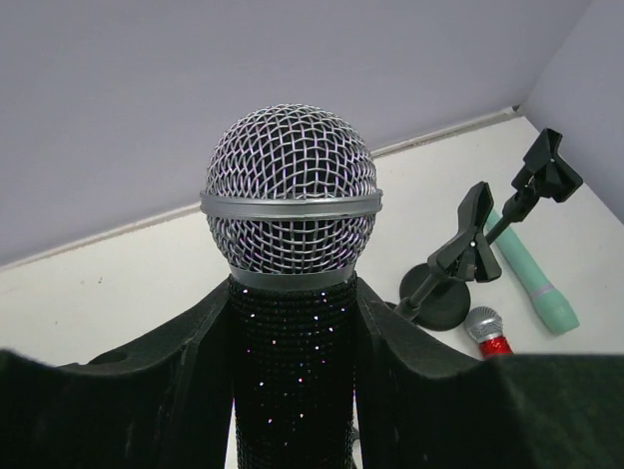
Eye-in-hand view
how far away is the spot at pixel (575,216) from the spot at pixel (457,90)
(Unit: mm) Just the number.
317
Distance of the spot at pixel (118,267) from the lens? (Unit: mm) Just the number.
599
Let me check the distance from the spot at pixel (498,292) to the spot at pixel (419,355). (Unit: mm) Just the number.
617
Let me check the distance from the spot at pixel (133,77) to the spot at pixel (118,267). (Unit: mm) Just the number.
294
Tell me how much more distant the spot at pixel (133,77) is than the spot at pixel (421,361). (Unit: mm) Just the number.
369
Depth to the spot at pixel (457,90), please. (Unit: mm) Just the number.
721
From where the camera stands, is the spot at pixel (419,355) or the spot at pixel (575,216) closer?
spot at pixel (419,355)
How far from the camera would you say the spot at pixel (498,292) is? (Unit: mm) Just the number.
622
